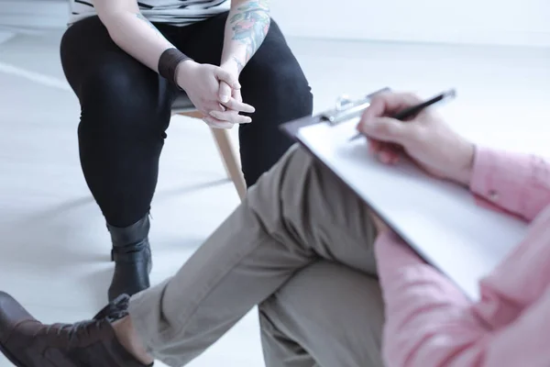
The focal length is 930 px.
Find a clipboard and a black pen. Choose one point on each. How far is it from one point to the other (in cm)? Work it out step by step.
Clipboard: at (412, 198), depth ≈ 101.8 cm
Black pen: at (418, 108), depth ≈ 109.0 cm
Difference in the image plane ≈ 10.6 cm
Depth difference = 109.0 − 101.8 = 7.2 cm
Distance = √(difference in the image plane² + depth difference²) = √(10.6² + 7.2²) = 12.8 cm
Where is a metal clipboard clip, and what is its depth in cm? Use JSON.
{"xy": [348, 108], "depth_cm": 115.8}
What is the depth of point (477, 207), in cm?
101.2
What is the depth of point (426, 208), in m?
1.01
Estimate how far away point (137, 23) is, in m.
1.46
